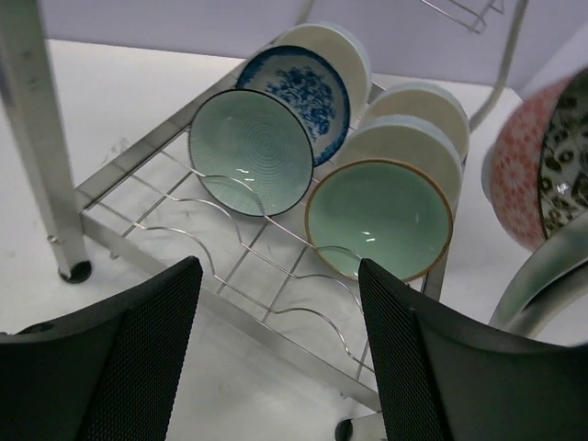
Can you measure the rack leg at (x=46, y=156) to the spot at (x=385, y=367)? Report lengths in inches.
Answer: 7.3 in.
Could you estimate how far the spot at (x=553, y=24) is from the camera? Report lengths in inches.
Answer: 28.1 in.
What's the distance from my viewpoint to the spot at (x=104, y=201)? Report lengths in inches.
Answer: 13.0 in.
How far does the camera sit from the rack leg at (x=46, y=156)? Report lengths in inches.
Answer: 7.0 in.
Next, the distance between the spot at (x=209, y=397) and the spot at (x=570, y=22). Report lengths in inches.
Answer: 37.3 in.
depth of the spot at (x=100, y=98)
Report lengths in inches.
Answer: 15.5 in.
